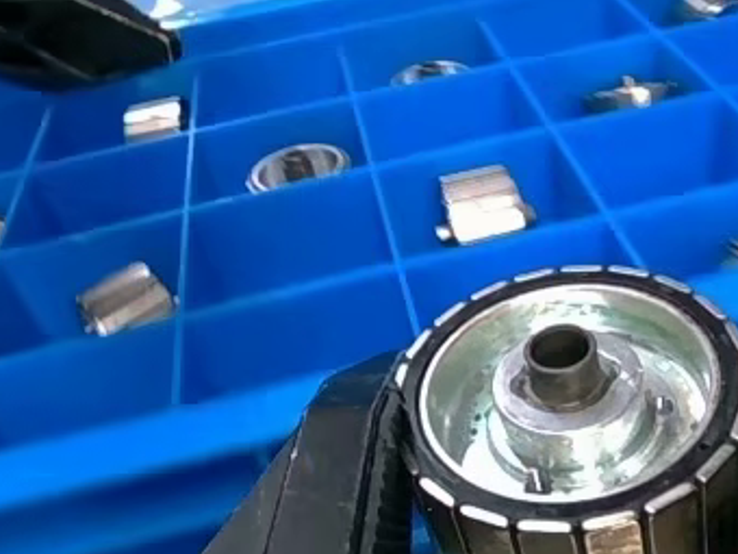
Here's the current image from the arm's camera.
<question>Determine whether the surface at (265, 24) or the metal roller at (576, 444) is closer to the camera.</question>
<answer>metal roller at (576, 444)</answer>
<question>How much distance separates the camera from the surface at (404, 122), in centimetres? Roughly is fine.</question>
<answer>29</answer>
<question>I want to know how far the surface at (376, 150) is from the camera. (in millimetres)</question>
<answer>290</answer>
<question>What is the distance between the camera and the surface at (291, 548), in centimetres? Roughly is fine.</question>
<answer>7</answer>
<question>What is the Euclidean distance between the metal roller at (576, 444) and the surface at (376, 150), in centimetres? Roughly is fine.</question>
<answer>22</answer>
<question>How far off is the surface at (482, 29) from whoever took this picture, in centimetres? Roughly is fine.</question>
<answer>33</answer>
